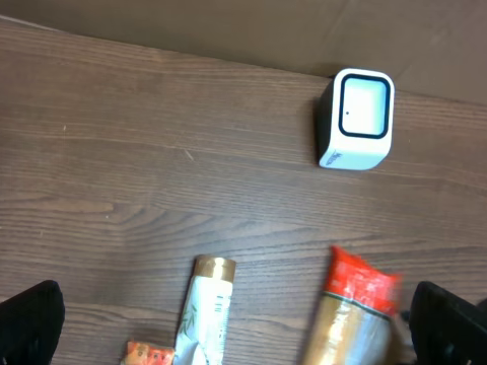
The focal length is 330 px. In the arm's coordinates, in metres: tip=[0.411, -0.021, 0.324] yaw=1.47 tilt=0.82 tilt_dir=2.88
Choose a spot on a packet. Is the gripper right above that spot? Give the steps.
Packet: pixel (349, 339)
Where the gripper would land: (184, 301)
Error right in the picture ≈ 0.204 m
Error up in the picture ≈ -0.042 m
Picture right, in the arm's axes = (cos(yaw), sin(yaw)) = (cos(1.47), sin(1.47)) = (0.101, 0.995)
Picture up, in the arm's axes = (-sin(yaw), cos(yaw)) = (-0.995, 0.101)
Move = error right × picture right + error up × picture up = 0.204 × (0.101, 0.995) + (-0.042) × (-0.995, 0.101) = (0.062, 0.199) m
New position = tip + move = (0.411, -0.021) + (0.062, 0.199) = (0.473, 0.178) m
Distance to move = √(0.062² + 0.199²) = 0.208 m
Lined up (within 0.02 m)? 0.208 ≥ 0.02, so no
